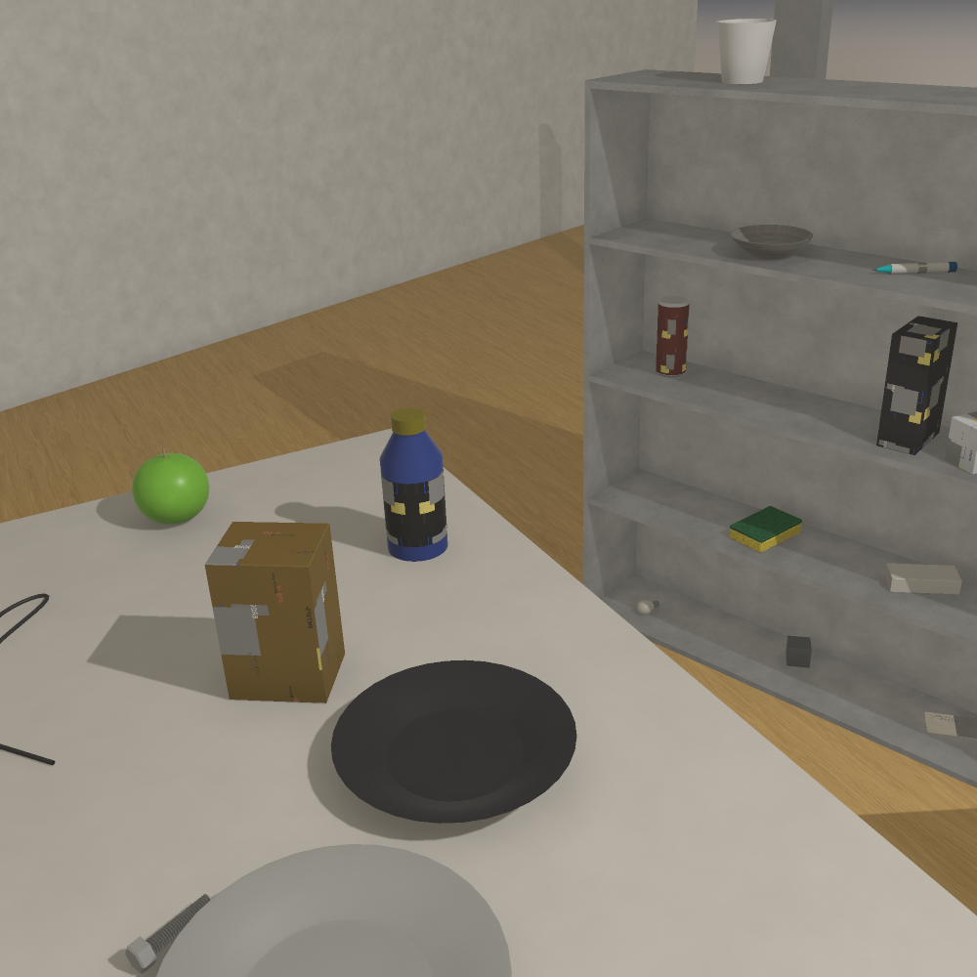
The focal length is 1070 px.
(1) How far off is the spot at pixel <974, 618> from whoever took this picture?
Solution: 1640 mm
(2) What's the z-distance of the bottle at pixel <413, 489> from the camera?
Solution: 939 mm
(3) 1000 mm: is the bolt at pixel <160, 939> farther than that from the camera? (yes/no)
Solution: no
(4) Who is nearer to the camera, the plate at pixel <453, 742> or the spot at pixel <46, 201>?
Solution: the plate at pixel <453, 742>
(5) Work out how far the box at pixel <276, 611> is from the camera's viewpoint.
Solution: 761 mm
